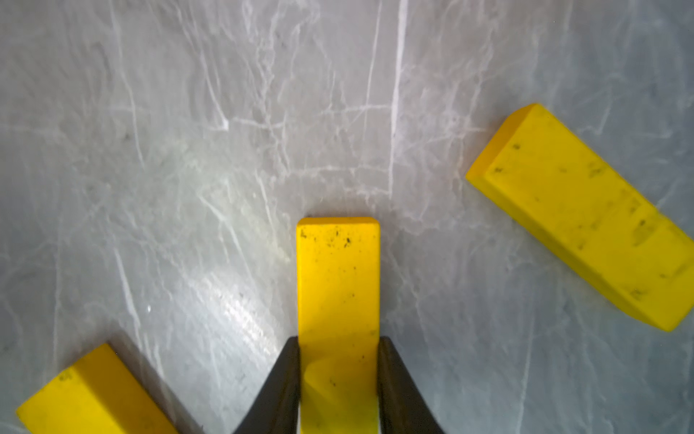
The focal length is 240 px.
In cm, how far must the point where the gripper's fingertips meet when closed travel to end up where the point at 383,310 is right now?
2.3

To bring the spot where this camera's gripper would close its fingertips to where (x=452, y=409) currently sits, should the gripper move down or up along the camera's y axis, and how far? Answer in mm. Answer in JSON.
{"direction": "down", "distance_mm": 30}

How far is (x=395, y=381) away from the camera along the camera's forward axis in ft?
0.231

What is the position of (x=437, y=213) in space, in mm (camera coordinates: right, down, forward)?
(40, 1, 99)

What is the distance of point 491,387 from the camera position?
10.6 centimetres

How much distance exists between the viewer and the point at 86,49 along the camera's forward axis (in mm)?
93

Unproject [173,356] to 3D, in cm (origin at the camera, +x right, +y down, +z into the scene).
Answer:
(-7.1, 5.8, 10.4)

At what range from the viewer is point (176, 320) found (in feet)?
0.337

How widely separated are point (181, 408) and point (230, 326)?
42 millimetres

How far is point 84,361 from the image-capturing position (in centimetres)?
9.2

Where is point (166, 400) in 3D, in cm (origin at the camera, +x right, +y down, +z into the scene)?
(-7.5, 7.7, 10.5)

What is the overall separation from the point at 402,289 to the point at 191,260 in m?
0.088

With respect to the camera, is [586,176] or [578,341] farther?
[578,341]

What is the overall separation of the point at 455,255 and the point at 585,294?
0.058m

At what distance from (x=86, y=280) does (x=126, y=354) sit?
0.110 feet

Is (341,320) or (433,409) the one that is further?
(433,409)

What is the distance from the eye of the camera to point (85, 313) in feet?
0.335

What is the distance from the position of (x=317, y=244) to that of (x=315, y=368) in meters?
0.041

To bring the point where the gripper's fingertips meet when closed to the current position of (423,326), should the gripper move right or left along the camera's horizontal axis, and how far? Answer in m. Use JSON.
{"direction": "right", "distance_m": 0.035}

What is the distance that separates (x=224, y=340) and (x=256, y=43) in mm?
113

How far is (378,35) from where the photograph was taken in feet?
0.306

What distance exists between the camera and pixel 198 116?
0.096 m

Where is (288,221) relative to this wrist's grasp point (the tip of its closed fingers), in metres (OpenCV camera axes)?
(-0.021, -0.047, 0.004)

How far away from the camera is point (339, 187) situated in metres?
0.098
